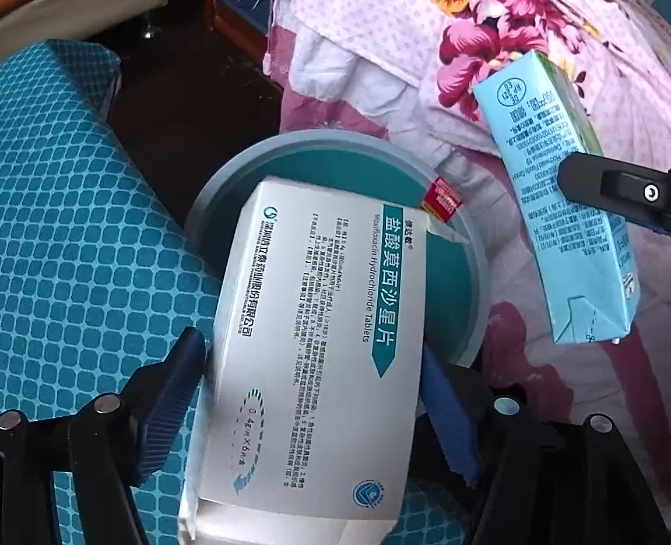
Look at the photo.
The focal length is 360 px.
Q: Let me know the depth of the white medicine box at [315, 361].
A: I'd say 4.0 in.
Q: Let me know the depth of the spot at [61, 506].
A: I'd say 4.5 in.
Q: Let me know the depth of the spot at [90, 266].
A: I'd say 6.3 in.
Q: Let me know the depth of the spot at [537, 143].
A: I'd say 4.8 in.
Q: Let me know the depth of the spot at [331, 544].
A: I'd say 3.5 in.
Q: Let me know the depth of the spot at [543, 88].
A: I'd say 4.4 in.
